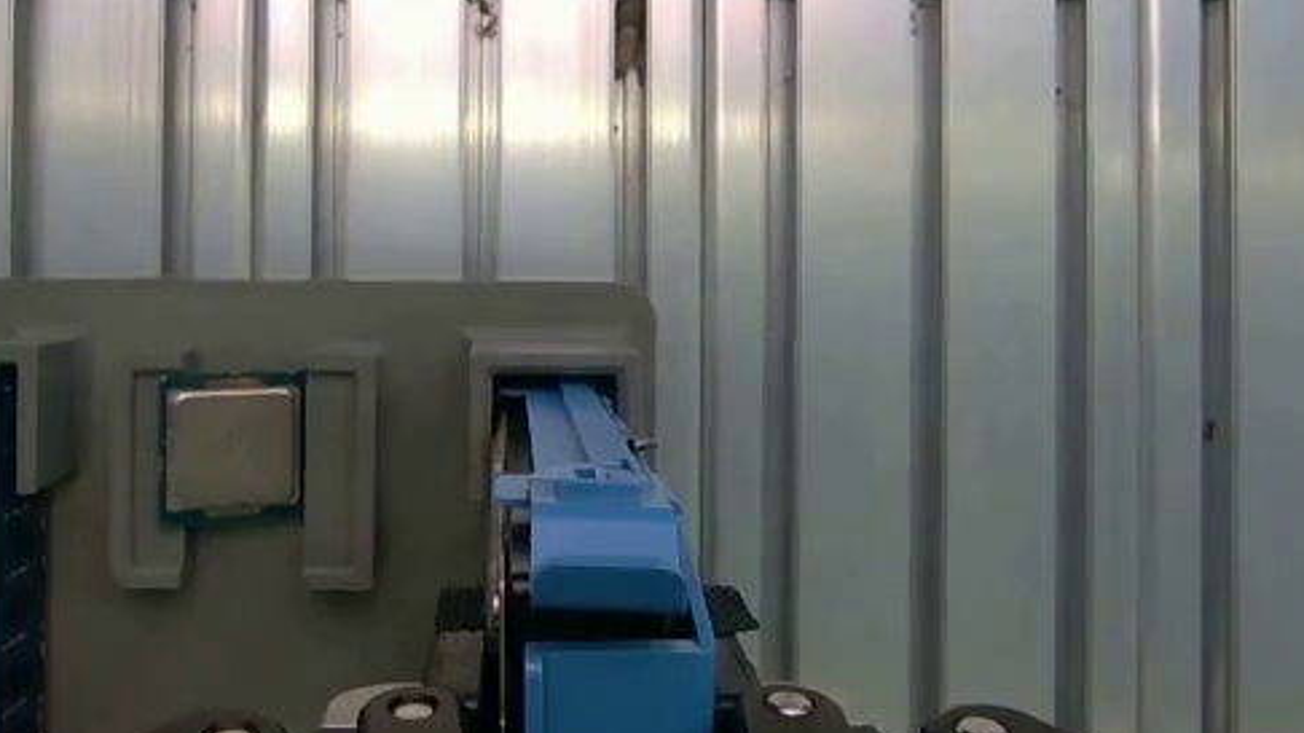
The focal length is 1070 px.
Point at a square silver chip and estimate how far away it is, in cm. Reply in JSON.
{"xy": [232, 438], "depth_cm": 26.3}
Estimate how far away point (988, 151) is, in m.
0.288
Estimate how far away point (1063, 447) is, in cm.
28.7
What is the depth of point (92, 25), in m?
0.283
